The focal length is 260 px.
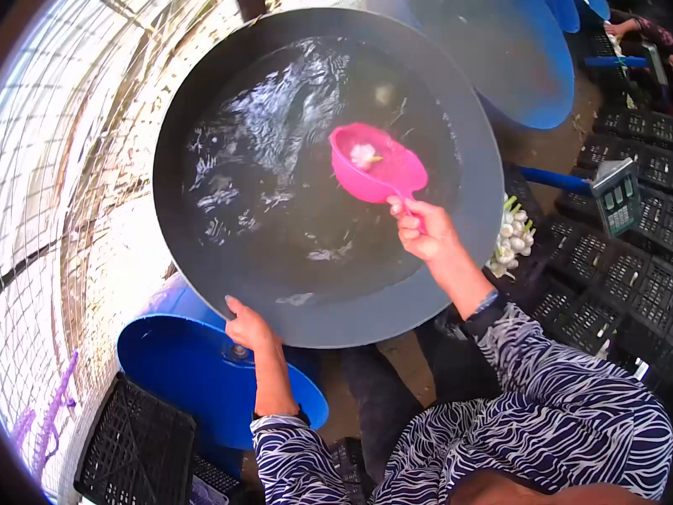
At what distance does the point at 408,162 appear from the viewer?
48.2cm

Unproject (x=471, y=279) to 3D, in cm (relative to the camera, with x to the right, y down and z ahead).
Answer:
(18.7, 3.8, 32.0)

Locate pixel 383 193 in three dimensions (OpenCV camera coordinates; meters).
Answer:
(0.083, -0.106, 0.443)

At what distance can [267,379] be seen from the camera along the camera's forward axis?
326mm

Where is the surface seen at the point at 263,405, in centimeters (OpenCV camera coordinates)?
(-10.3, 20.8, 29.6)

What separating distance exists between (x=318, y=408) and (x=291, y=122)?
63.6cm

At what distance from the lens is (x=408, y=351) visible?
3.661ft

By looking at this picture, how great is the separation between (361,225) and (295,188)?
0.162m

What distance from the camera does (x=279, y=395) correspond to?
12.15 inches

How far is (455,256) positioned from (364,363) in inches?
14.17

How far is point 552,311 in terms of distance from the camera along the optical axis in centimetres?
76.8

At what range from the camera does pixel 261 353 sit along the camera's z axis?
13.96 inches

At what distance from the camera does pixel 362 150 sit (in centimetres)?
48.7

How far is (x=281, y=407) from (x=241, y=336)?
0.139 m

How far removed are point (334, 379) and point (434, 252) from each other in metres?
1.144

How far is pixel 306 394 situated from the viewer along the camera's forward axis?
531 mm

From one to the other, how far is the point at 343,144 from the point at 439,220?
0.247 meters

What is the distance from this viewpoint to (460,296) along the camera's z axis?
0.330m
